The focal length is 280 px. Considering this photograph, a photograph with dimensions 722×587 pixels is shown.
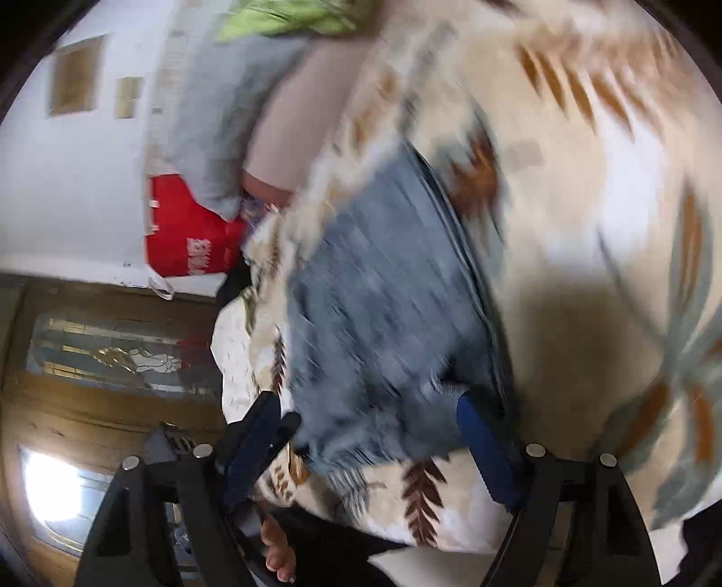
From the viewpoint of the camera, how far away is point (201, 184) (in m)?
0.640

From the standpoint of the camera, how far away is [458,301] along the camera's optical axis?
0.159 meters

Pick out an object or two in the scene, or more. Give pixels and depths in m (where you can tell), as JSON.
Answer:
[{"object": "wooden door", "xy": [90, 406]}, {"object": "pants", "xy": [384, 294], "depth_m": 0.211}]

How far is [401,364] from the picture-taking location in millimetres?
191

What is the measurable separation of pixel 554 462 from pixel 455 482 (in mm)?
105

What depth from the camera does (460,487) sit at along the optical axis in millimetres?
142

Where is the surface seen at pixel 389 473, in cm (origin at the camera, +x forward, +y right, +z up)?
(20.4, 2.0, -13.0)

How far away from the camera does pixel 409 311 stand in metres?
0.190

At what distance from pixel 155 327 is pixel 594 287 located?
161.8 cm

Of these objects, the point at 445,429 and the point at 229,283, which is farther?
the point at 229,283

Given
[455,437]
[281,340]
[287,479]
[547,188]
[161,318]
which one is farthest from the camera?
[161,318]

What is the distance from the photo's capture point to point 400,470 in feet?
0.633

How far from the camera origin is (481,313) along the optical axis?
0.476 feet

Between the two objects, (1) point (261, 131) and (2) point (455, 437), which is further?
(1) point (261, 131)

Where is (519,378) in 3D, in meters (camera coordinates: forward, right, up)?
(0.123, 0.078, -0.031)

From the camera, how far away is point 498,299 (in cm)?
13.9

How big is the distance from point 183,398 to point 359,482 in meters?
1.269

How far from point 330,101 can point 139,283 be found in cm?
138.2
